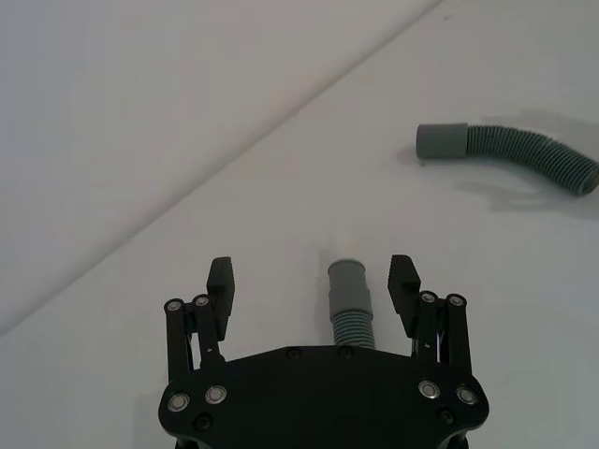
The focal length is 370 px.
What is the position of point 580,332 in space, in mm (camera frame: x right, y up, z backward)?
(162, -62, -210)

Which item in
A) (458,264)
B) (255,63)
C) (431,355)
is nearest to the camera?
(431,355)

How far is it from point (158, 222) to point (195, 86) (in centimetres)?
12.9

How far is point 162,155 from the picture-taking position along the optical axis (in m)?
0.345

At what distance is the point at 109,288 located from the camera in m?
0.272

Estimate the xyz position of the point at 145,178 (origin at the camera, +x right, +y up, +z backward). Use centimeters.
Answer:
(-14.3, 4.4, -34.3)

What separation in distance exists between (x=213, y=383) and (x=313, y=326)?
141mm

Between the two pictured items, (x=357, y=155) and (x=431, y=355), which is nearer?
(x=431, y=355)

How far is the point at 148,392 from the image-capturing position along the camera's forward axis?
0.217 meters

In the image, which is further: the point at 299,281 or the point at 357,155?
the point at 357,155

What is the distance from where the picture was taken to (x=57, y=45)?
0.251 metres

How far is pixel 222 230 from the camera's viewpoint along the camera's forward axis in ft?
0.971

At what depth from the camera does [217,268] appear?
0.161 metres

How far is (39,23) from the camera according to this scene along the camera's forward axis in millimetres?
239

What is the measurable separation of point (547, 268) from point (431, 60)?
0.956 ft

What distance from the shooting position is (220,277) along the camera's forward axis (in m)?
0.156

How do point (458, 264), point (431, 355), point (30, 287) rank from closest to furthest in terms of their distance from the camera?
point (431, 355) → point (458, 264) → point (30, 287)

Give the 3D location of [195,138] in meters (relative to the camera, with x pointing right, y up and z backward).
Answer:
(-0.102, 0.085, -0.361)

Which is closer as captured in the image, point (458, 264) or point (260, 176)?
point (458, 264)

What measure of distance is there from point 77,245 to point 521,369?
345 mm

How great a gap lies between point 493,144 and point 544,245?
0.089 meters

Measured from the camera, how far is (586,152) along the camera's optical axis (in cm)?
29.6

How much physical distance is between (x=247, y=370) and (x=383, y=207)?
0.214 meters
